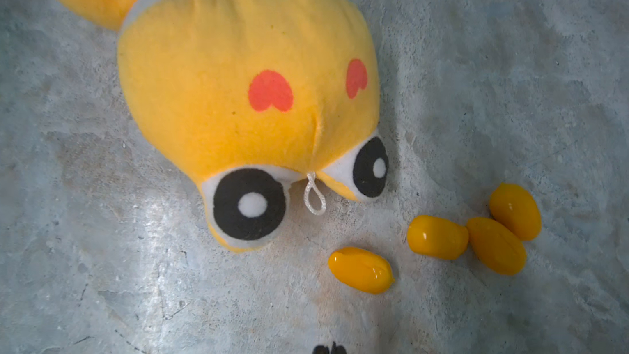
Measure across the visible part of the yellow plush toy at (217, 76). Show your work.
Actual size ≈ 9.9 cm
Opposite edges: (131, 113), (361, 15)
Apparent size = sqrt((361 - 131)^2 + (113 - 15)^2) = 250 px
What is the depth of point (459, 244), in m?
0.17
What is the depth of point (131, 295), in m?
0.16
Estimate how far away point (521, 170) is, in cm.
19.6
